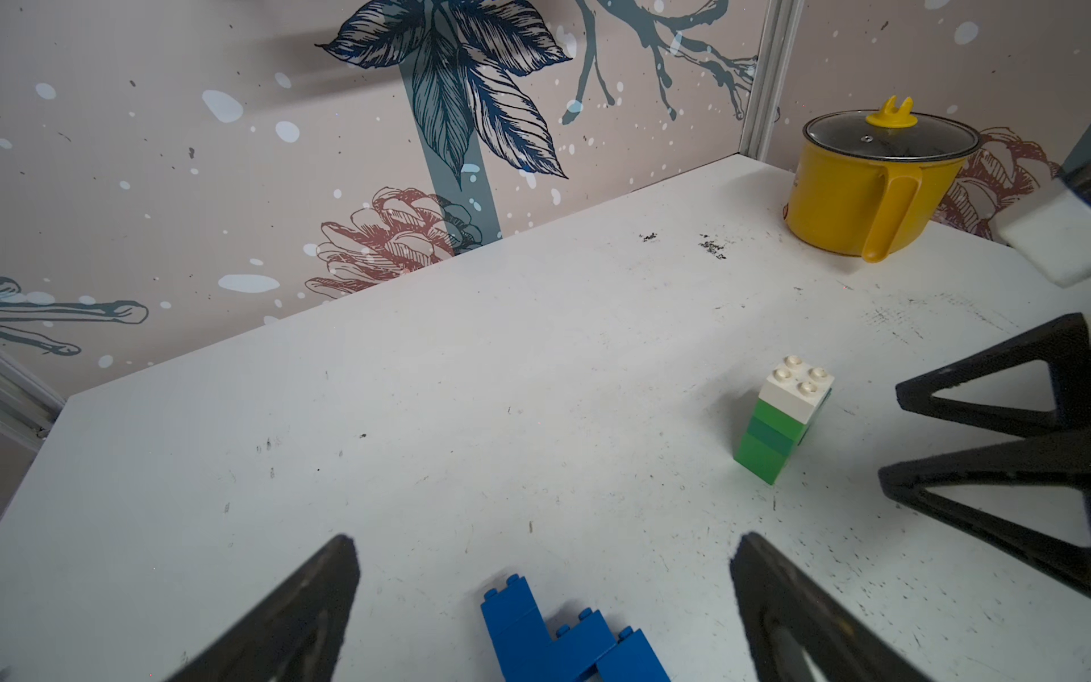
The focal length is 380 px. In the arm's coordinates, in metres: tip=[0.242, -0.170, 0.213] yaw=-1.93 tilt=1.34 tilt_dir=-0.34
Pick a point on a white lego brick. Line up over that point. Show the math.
White lego brick: at (797, 385)
Where the gripper would land: below the picture
Gap right in the picture ≈ 0.159 m
Gap up in the picture ≈ 0.133 m
Picture right, in the arm's axes = (cos(yaw), sin(yaw)) = (cos(-1.93), sin(-1.93)) = (-0.352, -0.936)
Picture up, in the arm's axes = (-sin(yaw), cos(yaw)) = (0.936, -0.352)
Move = gap right × picture right + gap up × picture up = 0.159 × (-0.352, -0.936) + 0.133 × (0.936, -0.352) = (0.069, -0.196) m
Target = tip + move = (0.242, -0.170) + (0.069, -0.196) = (0.311, -0.366) m
Length of the move = √(0.069² + (-0.196)²) = 0.208 m
Lined up before moving (within 0.02 m)? 0.208 ≥ 0.02, so no
